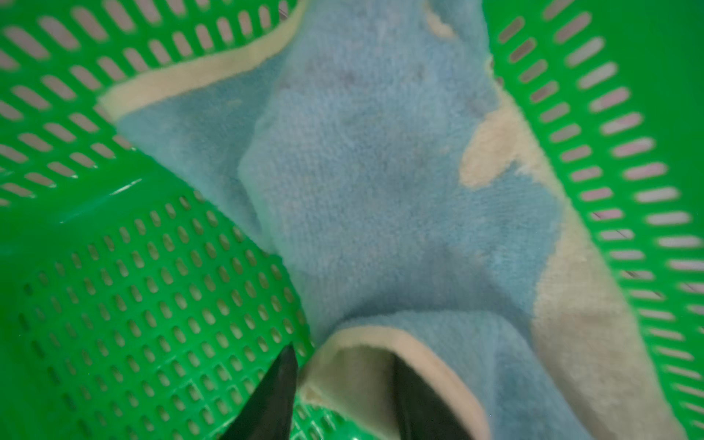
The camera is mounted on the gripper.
### camera-to-spot at pixel (556, 243) minus camera-to-spot at pixel (167, 30)?
2.9 centimeters

### Give an estimate of the distance between the spot at pixel (91, 197) and the spot at pixel (167, 30).
7.0 centimeters

### Tell me the distance from the camera to the spot at pixel (190, 355).
10.8 centimeters

### From this vantage point, how far off is the spot at pixel (534, 261)?
10.1 centimeters

### Find the distance between the spot at pixel (91, 197) and the camera.
9.9 centimeters

### With the spot at pixel (196, 53) as zero, what's the depth of the spot at pixel (244, 263)?
3.2 centimeters

### What's the 3D distance the spot at pixel (534, 261) to the spot at pixel (556, 243)?
1.4 centimeters

### How far is the spot at pixel (190, 355) located from the spot at pixel (196, 53)?
11.2 centimeters

